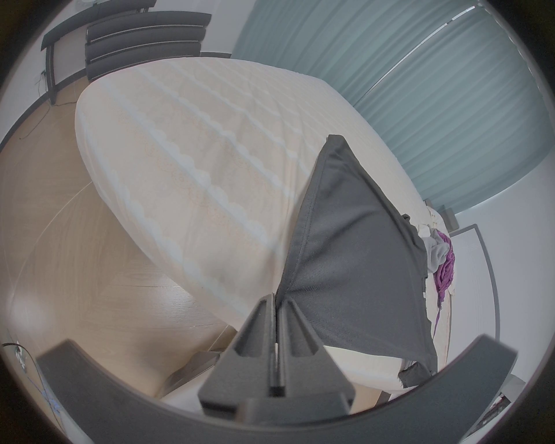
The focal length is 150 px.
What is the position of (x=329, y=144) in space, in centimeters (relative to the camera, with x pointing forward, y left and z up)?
(32.3, -12.6, 18.7)

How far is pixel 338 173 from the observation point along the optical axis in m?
0.289

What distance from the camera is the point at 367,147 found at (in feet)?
1.784

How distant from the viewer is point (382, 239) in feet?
0.926

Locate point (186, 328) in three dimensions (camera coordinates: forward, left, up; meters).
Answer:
(0.381, 0.298, -0.348)

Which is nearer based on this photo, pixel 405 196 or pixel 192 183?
pixel 192 183

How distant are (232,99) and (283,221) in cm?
26.0

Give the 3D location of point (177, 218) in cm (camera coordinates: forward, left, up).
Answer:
(13.1, 9.8, 0.3)

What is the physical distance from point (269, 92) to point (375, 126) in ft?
4.680

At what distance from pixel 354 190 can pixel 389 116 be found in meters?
1.478

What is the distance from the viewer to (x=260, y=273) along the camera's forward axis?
0.499 ft

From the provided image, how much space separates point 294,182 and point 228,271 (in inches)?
6.13

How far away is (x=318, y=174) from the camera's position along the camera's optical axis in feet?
0.842

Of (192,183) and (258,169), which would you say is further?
(258,169)

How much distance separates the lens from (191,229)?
13.4 centimetres

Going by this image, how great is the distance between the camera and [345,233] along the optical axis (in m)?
0.233

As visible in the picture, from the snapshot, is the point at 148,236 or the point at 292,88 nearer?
the point at 148,236

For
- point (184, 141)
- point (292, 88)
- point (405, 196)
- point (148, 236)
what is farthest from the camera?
point (405, 196)

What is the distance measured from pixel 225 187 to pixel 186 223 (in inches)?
2.32

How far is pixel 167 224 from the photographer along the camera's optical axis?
127 mm

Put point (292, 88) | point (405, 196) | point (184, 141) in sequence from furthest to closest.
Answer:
1. point (405, 196)
2. point (292, 88)
3. point (184, 141)

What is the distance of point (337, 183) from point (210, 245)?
0.807 ft

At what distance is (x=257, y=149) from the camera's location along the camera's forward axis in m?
0.212
